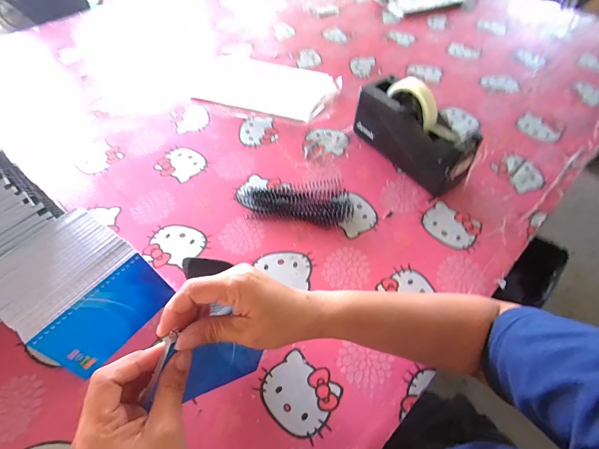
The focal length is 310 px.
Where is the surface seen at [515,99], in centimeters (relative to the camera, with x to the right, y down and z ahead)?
(44.3, -25.7, 64.1)

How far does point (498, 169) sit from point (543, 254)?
65.4 cm

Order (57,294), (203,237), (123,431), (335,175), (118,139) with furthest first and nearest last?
(118,139)
(335,175)
(203,237)
(57,294)
(123,431)

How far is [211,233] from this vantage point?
464 millimetres

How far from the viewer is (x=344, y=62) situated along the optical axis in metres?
0.721

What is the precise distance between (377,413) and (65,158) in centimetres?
61.6

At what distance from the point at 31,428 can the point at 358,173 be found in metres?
0.525

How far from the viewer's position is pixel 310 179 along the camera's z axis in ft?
1.703

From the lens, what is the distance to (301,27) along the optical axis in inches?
33.12

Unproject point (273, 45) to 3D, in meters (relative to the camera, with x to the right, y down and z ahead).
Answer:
(-0.064, -0.448, 0.780)

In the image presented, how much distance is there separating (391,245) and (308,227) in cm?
12.4

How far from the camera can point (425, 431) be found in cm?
38.1

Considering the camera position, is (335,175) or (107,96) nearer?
(335,175)

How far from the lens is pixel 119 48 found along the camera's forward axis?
78.3cm

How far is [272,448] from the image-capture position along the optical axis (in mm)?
320

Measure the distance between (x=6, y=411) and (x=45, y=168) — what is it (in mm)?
361

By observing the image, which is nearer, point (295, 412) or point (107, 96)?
point (295, 412)

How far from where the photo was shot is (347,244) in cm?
45.4

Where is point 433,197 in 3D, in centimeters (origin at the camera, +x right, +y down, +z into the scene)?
(21.3, -4.3, 49.5)

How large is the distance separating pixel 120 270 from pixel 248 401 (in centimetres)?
20.6

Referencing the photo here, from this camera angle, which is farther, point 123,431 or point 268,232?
point 268,232

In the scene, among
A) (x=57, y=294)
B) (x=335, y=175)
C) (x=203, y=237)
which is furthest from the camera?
(x=335, y=175)

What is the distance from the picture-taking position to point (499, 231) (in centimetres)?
46.3
